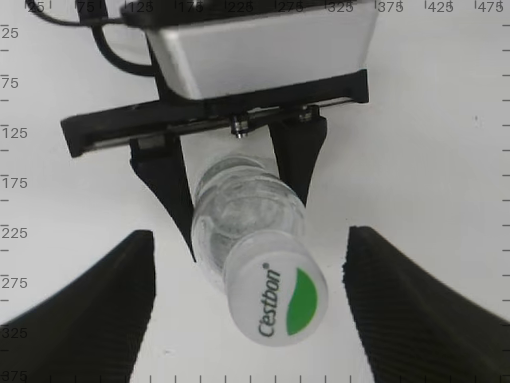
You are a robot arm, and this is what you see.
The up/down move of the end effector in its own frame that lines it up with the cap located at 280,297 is 1.1 centimetres down.
